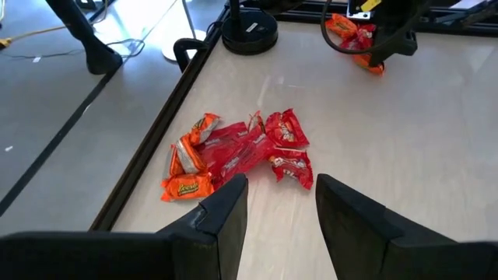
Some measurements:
What size is the orange wrapper at <189, 186> along its longest edge (cm)? -> 6.9
I'm about to grab the orange wrapper at <189, 186>. How wide is it (cm)? -> 3.6
Along the viewing direction, how far away is the black round stand at <250, 32> (cm)? -> 55.1
Looking at this photo, what's the depth of the orange wrapper at <189, 186> (cm)? -> 36.6
